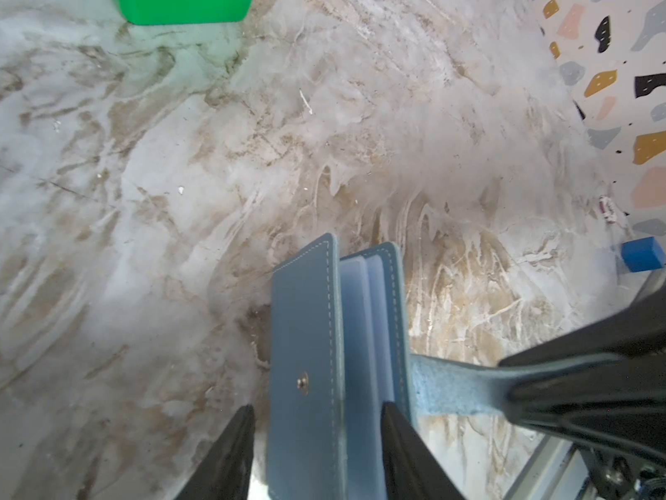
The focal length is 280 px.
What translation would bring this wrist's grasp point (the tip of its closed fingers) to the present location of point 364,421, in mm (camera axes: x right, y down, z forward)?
(16, 4, 7)

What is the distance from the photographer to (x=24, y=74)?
0.13 metres

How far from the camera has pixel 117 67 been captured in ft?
0.49

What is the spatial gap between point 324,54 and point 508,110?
0.25 meters

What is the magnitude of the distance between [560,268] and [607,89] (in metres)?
0.36

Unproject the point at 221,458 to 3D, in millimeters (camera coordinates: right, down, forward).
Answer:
(-28, 50, 68)

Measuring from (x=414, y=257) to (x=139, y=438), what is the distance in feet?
0.64

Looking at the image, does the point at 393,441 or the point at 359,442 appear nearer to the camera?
the point at 393,441

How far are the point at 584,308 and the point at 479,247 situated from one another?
173 millimetres

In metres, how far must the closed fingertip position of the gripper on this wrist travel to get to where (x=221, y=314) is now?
0.08

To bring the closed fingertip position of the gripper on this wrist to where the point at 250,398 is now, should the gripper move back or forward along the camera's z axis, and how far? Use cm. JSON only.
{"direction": "forward", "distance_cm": 4.8}

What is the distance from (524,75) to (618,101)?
0.706ft

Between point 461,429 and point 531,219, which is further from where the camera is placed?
point 531,219

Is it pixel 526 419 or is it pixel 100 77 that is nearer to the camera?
pixel 526 419

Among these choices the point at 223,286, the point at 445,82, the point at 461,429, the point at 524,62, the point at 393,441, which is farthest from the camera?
the point at 524,62

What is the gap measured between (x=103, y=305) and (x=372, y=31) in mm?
291

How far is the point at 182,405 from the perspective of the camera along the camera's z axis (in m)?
0.13

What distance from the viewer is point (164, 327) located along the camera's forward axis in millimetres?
130

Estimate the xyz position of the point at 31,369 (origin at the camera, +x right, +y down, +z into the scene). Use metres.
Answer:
(-0.122, 0.045, 0.105)

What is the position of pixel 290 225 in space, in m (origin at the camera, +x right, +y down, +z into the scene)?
(-0.027, -0.014, 0.177)

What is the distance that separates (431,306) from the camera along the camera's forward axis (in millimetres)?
218

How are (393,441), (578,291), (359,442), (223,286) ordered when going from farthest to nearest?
(578,291)
(223,286)
(359,442)
(393,441)

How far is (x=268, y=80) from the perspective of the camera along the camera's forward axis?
0.20 meters

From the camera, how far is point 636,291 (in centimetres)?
40.9

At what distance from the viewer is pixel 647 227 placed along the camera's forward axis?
49.5cm

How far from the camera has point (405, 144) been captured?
9.82 inches

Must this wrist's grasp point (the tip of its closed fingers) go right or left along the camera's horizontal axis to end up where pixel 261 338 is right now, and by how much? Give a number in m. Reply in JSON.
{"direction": "left", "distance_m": 0.034}
